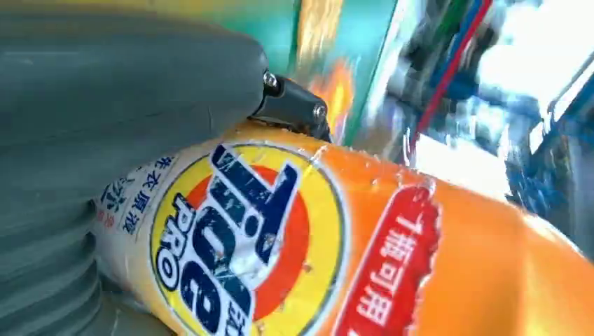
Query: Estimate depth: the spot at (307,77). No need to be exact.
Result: The spot at (307,77) sits about 0.55 metres away.
